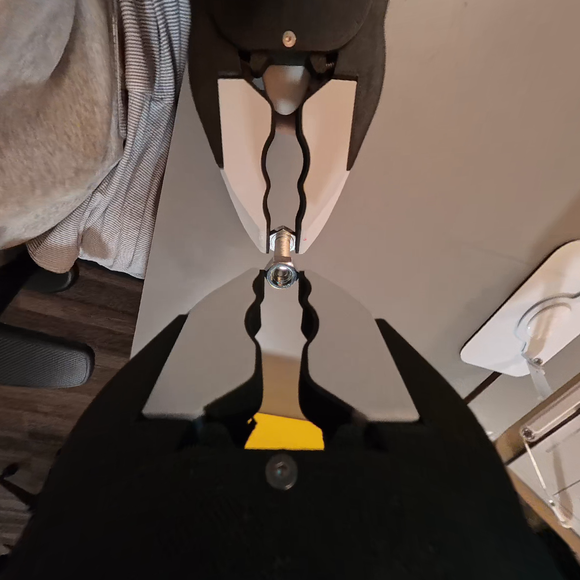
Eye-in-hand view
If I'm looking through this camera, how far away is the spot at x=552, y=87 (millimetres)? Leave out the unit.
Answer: 261
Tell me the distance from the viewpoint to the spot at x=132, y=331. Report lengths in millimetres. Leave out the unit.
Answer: 1249
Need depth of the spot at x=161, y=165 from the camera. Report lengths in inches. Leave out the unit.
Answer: 13.3
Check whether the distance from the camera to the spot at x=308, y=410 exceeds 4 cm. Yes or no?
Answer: yes
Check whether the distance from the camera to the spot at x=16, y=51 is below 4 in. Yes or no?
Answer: no
